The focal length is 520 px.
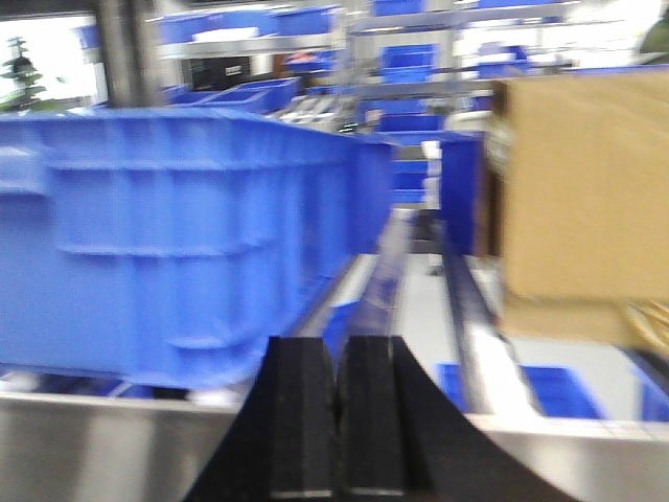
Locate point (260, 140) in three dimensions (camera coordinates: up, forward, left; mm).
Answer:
(60, 330, 47)

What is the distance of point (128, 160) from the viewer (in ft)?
0.966

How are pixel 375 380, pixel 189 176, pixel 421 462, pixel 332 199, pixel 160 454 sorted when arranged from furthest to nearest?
pixel 332 199 → pixel 189 176 → pixel 160 454 → pixel 375 380 → pixel 421 462

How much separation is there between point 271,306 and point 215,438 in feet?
0.444

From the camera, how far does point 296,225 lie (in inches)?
16.80

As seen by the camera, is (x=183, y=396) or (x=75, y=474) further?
(x=183, y=396)

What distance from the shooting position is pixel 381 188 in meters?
0.766

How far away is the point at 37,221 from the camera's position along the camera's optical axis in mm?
319

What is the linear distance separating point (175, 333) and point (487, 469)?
0.265 m

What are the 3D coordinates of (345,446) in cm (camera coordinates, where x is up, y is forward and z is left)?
(-3.3, 8.0, -0.2)

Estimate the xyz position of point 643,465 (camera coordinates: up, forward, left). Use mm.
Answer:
(-94, 209, -125)

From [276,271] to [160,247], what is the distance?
0.107 meters

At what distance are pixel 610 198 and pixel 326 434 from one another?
343 millimetres

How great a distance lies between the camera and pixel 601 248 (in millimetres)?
364

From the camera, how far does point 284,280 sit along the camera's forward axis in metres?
0.409

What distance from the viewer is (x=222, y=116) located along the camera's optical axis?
283 mm

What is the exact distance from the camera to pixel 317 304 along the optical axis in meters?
0.514

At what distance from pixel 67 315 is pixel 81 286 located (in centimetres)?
2.3

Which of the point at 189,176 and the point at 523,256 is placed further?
the point at 523,256

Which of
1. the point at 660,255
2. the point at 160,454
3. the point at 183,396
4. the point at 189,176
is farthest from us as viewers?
the point at 660,255

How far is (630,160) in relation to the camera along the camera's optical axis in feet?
1.161

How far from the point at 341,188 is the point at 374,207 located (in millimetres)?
121

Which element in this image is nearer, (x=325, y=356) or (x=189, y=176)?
(x=325, y=356)
